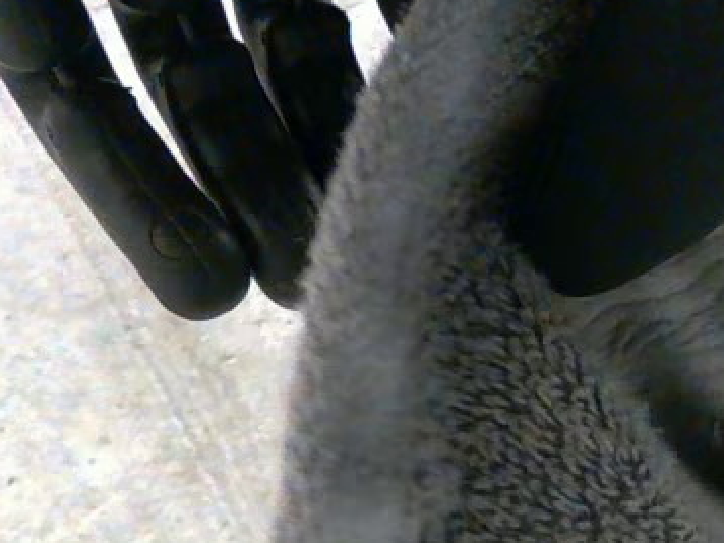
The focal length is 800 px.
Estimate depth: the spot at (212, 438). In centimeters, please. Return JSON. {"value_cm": 64.4}
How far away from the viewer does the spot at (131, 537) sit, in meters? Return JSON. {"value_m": 0.597}
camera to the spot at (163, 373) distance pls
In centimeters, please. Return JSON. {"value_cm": 63.8}
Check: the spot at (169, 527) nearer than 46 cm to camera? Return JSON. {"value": false}
